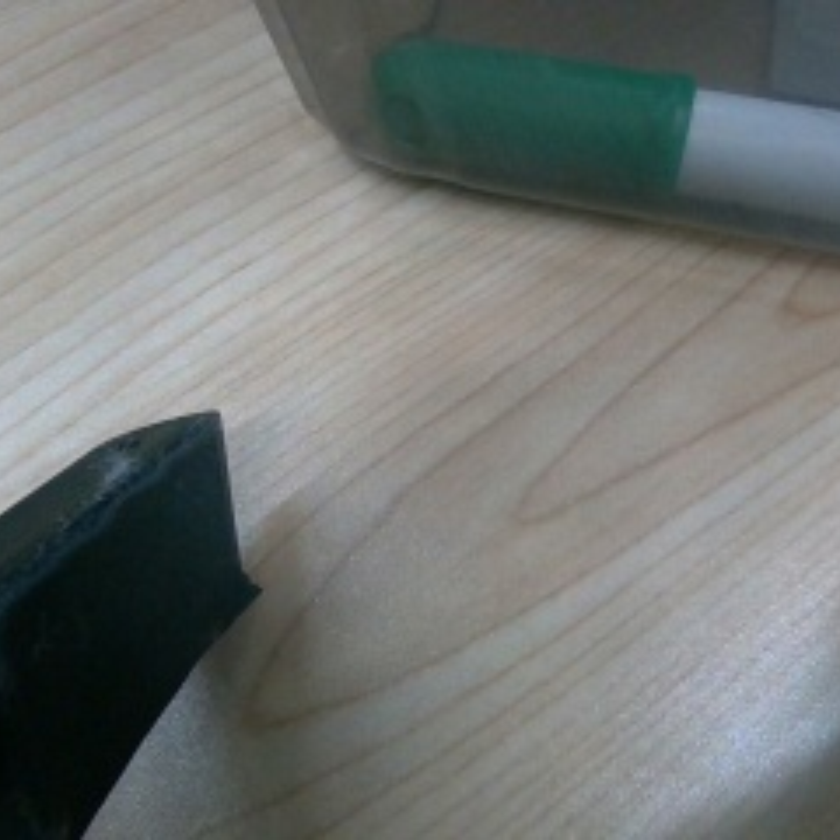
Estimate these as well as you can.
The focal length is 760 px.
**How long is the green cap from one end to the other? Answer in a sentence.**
That's around 4.2 cm.

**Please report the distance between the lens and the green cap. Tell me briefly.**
Roughly 10.3 cm from the viewpoint.

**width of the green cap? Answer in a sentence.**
My estimate is 1.8 cm.

